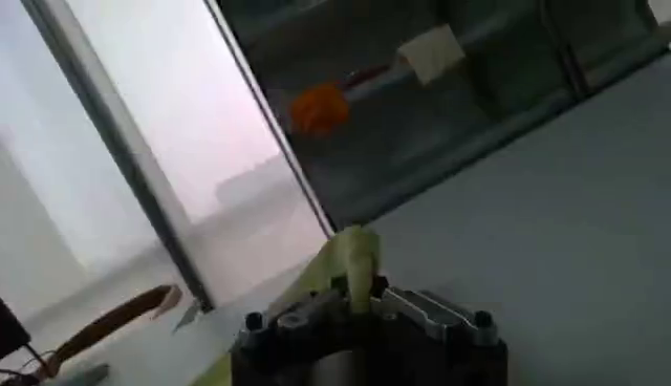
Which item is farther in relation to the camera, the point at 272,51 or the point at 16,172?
the point at 16,172

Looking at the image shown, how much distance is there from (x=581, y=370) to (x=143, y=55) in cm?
189.1

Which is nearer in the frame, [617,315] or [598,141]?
[617,315]

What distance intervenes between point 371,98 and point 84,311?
1.685m

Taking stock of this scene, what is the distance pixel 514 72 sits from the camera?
5.040 feet

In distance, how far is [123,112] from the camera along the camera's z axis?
5.248 ft

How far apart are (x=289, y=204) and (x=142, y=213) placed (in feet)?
2.324

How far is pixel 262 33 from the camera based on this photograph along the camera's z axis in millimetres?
1152

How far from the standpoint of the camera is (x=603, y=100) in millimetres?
625

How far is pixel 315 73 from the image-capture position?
1.512 meters

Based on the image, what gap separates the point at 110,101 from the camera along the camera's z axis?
1.593m

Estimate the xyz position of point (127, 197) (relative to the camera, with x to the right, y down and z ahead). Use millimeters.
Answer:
(-998, 2, 1640)

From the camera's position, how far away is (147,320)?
5.260 feet

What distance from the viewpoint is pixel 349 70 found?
153.3cm

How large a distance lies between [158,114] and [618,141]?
170.3 centimetres

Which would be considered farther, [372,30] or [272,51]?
[372,30]

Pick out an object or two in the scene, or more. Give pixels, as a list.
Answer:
- green fabric (351, 261)

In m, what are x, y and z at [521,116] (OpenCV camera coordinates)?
(0.673, -0.293, 1.252)
